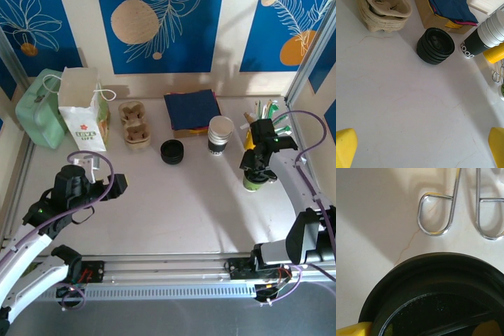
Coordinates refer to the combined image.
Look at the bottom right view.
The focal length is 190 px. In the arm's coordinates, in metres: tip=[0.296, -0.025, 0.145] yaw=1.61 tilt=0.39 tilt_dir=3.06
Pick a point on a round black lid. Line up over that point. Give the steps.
Round black lid: pixel (444, 318)
Where the gripper would land: (446, 332)
Offset right in the image: about -0.001 m
Offset up in the image: about 0.010 m
Image right, in the arm's axes = (cos(yaw), sin(yaw)) = (cos(1.61), sin(1.61)) = (-0.039, 0.999)
Image up, in the arm's axes = (-sin(yaw), cos(yaw)) = (-0.999, -0.039)
Move = offset right * image right + offset up * image up = -0.001 * (-0.039, 0.999) + 0.010 * (-0.999, -0.039) = (-0.010, -0.001) m
New position = tip + move = (0.296, -0.025) + (-0.010, -0.001) = (0.286, -0.026) m
Distance to move = sqrt((-0.010)^2 + (-0.001)^2) = 0.010 m
Lined up to begin with (within 0.02 m)? 0.010 < 0.02, so yes
